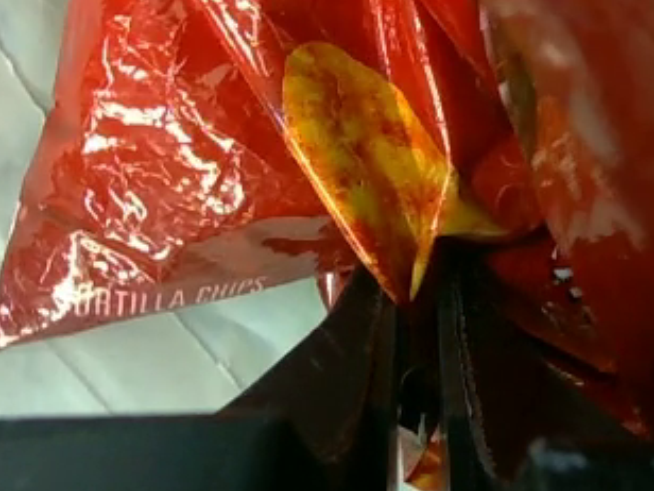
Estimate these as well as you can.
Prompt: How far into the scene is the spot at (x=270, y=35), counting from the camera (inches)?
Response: 4.6 in from the camera.

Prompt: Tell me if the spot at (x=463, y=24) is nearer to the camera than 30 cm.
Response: Yes

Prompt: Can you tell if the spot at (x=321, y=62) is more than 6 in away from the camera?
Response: No

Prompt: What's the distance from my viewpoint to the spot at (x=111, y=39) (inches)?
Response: 5.1 in from the camera.

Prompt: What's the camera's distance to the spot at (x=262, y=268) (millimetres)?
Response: Depth: 141 mm.

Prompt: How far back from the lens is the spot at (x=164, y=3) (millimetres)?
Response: I'd estimate 124 mm.

